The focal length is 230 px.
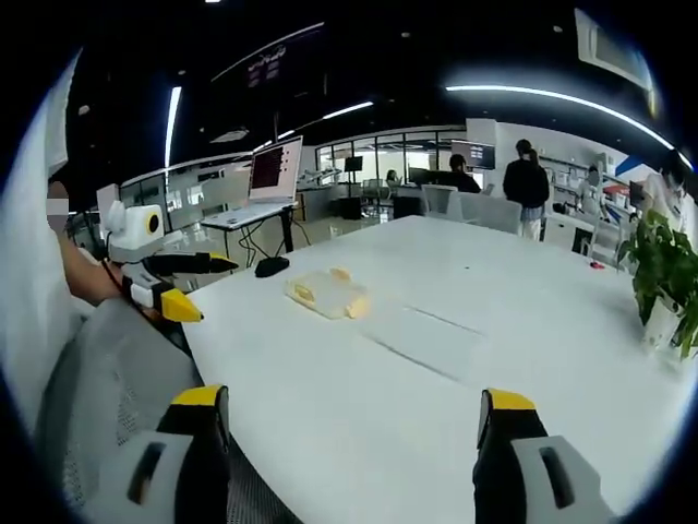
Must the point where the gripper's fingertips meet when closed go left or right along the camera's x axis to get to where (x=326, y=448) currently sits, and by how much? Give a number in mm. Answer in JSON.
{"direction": "left", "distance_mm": 34}

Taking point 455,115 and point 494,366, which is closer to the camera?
point 494,366

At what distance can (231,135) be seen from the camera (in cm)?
389.7

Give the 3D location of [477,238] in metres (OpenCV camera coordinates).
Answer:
(0.498, -0.159, 0.795)

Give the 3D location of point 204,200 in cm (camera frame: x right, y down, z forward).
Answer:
(-326.5, -176.6, 419.4)

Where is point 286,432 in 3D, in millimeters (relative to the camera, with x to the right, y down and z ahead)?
(-67, 162, 196)

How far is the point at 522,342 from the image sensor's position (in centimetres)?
27.9

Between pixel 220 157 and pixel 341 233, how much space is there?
11.613 feet

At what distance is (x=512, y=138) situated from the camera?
3.327 m

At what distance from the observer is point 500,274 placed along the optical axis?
501mm

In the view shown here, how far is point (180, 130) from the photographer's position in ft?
9.469

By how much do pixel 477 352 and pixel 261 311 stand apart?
1.248 ft

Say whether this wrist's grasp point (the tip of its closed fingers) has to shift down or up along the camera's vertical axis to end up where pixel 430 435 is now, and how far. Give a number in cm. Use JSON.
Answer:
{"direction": "down", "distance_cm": 10.3}

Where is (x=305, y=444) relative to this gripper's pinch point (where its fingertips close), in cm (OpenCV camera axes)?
(-5.6, 11.1, 5.7)

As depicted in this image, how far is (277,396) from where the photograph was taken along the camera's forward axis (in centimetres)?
24.2

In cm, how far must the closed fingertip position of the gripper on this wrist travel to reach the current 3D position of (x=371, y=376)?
15.7

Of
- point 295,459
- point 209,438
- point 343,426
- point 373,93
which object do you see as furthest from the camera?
point 373,93

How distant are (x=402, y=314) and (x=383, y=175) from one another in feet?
18.739

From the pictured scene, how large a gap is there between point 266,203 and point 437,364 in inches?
31.51

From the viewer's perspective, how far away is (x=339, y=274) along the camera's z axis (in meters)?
0.483

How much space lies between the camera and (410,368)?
27.4 centimetres

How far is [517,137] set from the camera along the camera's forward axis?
3.215m

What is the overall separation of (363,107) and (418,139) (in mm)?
1643

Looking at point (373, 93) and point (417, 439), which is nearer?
point (417, 439)

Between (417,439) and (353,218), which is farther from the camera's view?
(353,218)

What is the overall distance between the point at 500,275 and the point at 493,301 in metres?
0.152

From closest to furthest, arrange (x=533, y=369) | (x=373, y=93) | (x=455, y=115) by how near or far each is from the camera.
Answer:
1. (x=533, y=369)
2. (x=373, y=93)
3. (x=455, y=115)
